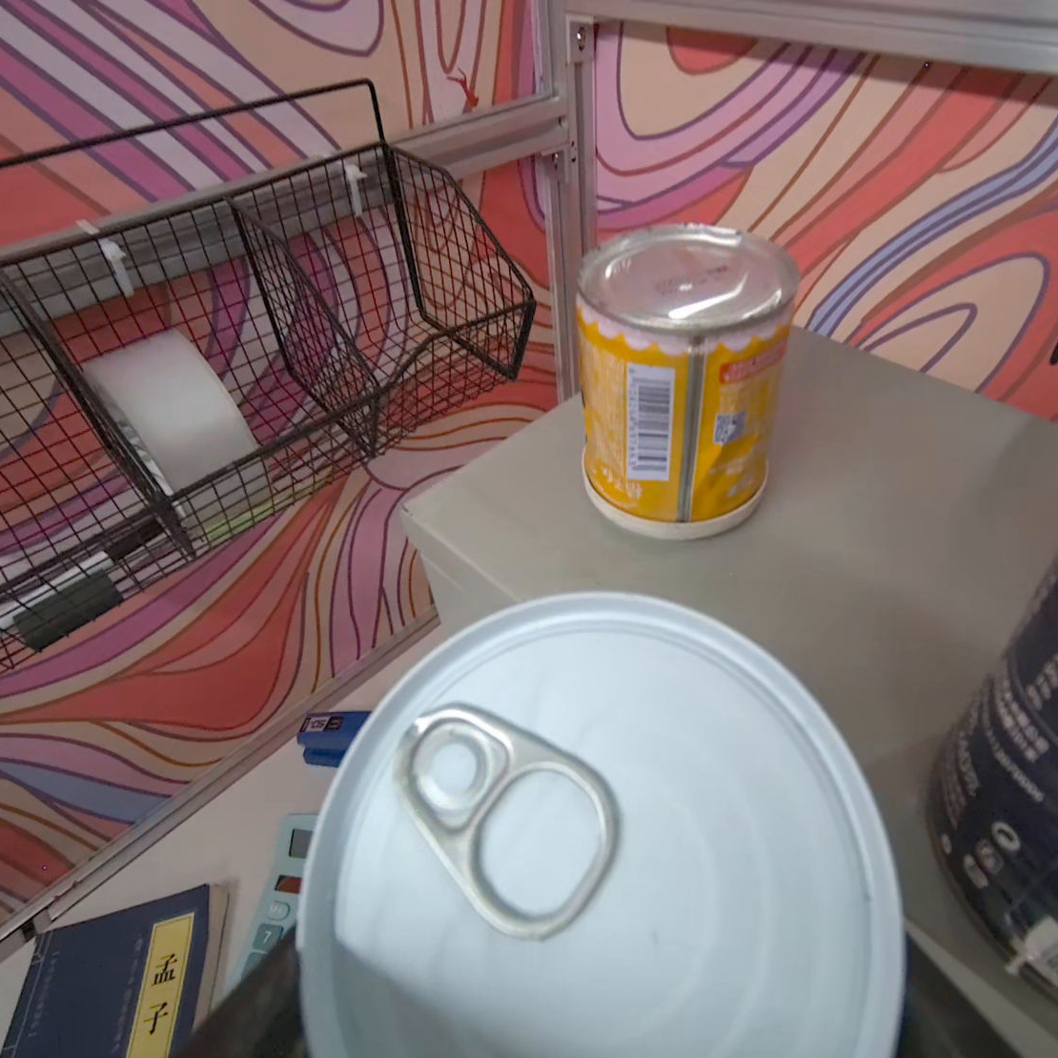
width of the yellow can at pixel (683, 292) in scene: 5.9 cm
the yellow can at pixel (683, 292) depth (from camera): 18.3 cm
